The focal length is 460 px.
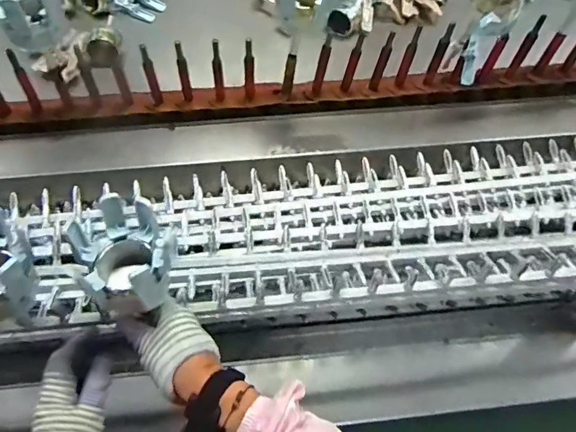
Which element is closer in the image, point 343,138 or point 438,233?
point 438,233

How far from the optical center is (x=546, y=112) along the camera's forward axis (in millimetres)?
872

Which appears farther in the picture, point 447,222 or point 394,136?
point 394,136

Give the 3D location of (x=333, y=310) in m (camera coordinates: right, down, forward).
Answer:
(0.064, 0.137, 0.709)

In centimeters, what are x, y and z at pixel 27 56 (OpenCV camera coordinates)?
(-50.2, -30.6, 82.4)

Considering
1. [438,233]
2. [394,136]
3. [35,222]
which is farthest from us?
[394,136]

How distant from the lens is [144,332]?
0.488 metres

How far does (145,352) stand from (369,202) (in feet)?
1.343

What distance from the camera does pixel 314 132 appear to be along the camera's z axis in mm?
865

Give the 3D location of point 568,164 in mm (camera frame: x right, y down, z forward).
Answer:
(463, -88, 807)

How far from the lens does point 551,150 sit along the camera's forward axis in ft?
2.664

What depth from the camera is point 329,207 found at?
0.735 metres

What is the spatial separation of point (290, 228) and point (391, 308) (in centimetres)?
20.4

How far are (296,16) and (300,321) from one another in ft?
1.471

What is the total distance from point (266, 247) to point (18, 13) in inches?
17.81

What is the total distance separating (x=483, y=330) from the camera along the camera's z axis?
2.801ft

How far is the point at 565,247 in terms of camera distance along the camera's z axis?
2.377ft

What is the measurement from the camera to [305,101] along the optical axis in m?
0.797

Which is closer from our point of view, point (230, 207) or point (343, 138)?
point (230, 207)

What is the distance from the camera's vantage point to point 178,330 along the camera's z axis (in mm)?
486

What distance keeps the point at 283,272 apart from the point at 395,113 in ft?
1.258

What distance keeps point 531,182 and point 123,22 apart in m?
0.802

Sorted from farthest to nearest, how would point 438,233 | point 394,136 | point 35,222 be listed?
point 394,136
point 438,233
point 35,222
